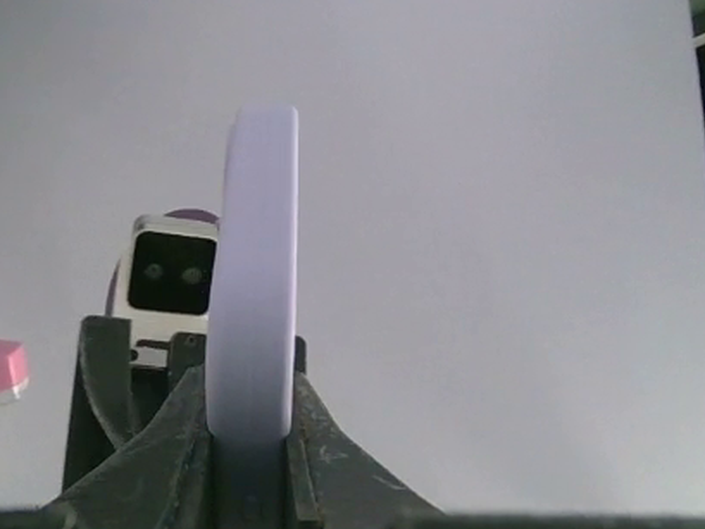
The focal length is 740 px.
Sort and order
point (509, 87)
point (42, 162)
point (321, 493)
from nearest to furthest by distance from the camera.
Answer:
point (321, 493) < point (42, 162) < point (509, 87)

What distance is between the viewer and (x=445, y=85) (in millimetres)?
896

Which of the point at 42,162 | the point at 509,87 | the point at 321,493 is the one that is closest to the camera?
the point at 321,493

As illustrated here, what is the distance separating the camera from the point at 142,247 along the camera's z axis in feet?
1.087

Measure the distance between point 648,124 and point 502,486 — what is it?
1.529 feet

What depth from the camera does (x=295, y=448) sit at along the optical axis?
0.098m

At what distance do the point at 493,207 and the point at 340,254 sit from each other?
0.190 meters

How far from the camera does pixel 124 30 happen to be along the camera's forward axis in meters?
0.843

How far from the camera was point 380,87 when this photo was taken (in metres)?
0.886

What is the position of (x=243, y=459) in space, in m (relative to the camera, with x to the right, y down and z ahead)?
(-0.016, 0.028, 0.106)

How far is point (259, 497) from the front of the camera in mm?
107

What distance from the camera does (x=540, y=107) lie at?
0.911 metres

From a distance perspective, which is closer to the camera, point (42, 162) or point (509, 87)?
point (42, 162)

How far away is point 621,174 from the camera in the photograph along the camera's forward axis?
0.924 meters

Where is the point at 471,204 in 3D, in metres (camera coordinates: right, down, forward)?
(0.137, -0.071, 0.903)

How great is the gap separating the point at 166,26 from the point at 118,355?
2.131ft

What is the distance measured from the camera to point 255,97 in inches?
34.13

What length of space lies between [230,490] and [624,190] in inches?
35.18

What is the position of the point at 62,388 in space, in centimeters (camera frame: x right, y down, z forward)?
(-34.6, 14.8, 84.6)

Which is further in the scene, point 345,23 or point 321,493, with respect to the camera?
point 345,23

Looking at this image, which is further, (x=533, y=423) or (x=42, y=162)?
(x=533, y=423)

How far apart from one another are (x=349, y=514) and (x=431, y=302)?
830mm

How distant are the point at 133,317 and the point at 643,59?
0.786 m
